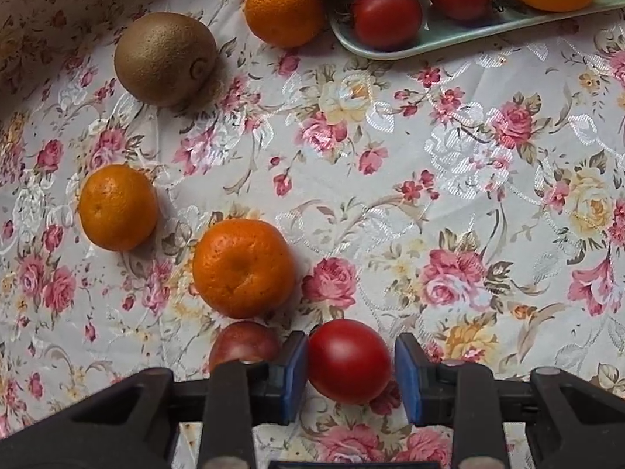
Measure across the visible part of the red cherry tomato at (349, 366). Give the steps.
Real size ≈ 3.4 cm
Opposite edges: (347, 405), (352, 320)
Apparent size = √((352 - 347)² + (405 - 320)²) = 85 px
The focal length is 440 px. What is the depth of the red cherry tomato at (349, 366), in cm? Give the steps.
Distance = focal length × real size / apparent size = 440 × 3.4 / 85 = 17.6 cm
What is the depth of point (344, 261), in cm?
19.4
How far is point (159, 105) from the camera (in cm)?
20.5
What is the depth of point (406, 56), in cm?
19.7
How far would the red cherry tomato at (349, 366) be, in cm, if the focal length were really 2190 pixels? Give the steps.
Distance = focal length × real size / apparent size = 2190 × 3.4 / 85 = 87.6 cm
